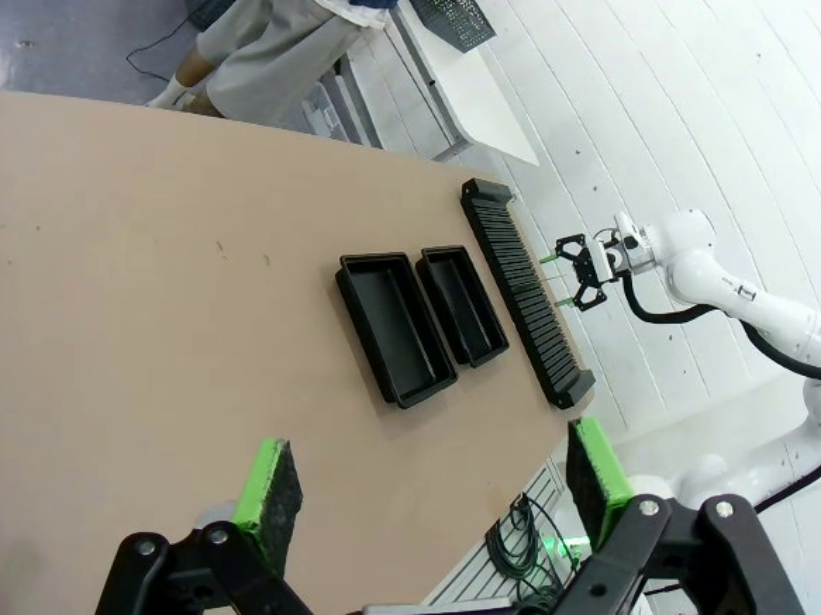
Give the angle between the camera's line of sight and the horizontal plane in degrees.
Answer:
33
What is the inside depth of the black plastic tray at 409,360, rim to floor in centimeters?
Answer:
2.6
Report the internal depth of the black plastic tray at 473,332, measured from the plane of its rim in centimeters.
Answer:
2.6
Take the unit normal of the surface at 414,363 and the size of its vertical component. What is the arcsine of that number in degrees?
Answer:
89
